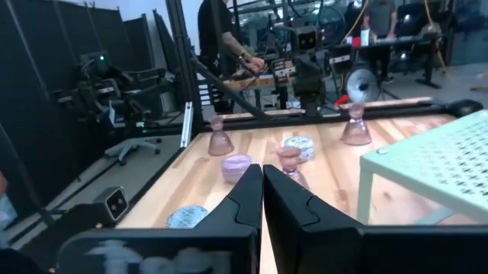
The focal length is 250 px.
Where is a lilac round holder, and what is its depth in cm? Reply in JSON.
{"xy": [236, 164], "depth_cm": 48.9}
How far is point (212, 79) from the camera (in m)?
0.77
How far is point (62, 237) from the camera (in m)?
1.70
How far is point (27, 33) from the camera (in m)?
2.21
